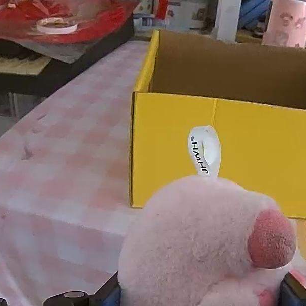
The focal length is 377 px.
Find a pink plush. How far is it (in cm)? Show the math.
Position in the image: (203, 267)
Edge pixels: (117, 272), (277, 296)
Size in pixels = √((277 - 117)² + (296 - 272)²) = 162 px
Real size ≈ 5.5 cm
Depth = focal length × real size / size in pixels = 377 × 5.5 / 162 = 12.8 cm
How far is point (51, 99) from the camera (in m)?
0.511
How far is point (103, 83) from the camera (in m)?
0.573
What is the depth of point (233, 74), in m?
0.488
